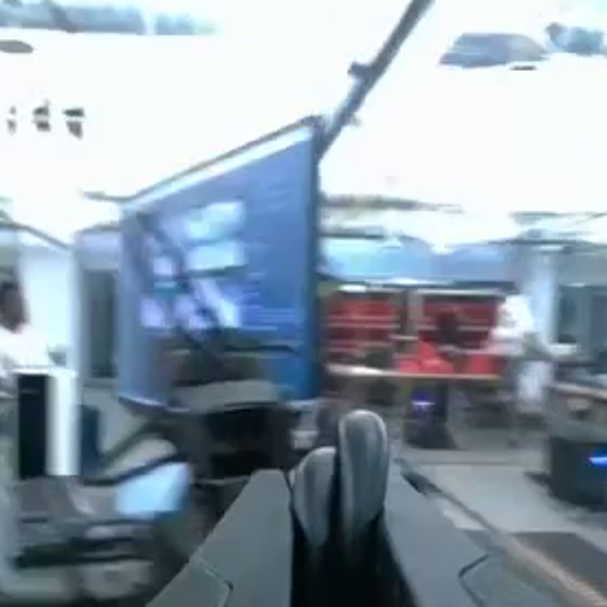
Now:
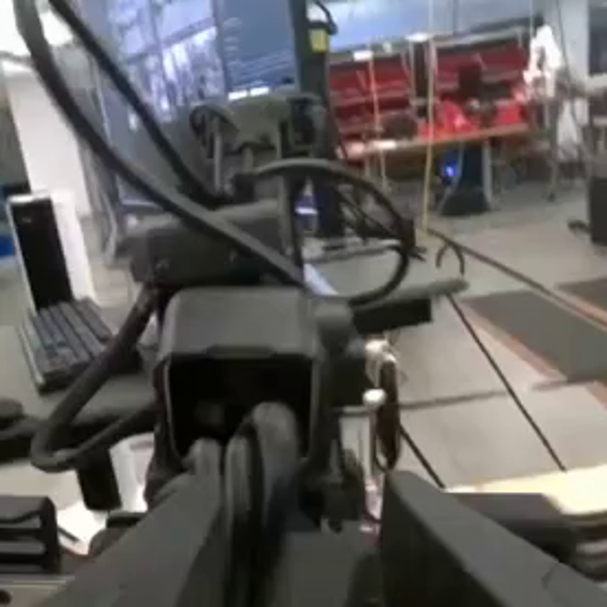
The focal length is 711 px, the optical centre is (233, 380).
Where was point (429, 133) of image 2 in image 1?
[407, 367]
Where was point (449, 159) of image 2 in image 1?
[422, 393]
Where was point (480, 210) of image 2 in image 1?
[445, 445]
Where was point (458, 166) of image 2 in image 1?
[430, 401]
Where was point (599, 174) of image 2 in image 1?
[557, 433]
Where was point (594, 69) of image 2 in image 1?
[560, 338]
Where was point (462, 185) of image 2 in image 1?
[432, 420]
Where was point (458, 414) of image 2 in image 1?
out of view
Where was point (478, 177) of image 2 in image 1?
[444, 414]
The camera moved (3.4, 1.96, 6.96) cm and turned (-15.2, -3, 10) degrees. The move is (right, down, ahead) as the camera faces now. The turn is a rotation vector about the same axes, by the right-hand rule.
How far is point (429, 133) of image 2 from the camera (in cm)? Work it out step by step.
Match in image 1: (407, 367)
Lens distortion: small
Corrected for the turn = (407, 367) rotated by (15.2, 3, -10) degrees = (434, 136)
Shift in x = 434 − 429 = 5 px, too small to triangulate
Depth ≈ 480.2 cm
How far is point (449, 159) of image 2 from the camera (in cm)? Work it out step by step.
Match in image 1: (422, 393)
Lens distortion: small
Corrected for the turn = (422, 393) rotated by (15.2, 3, -10) degrees = (453, 161)
Shift in x = 453 − 449 = 4 px, too small to triangulate
Depth ≈ 487.9 cm
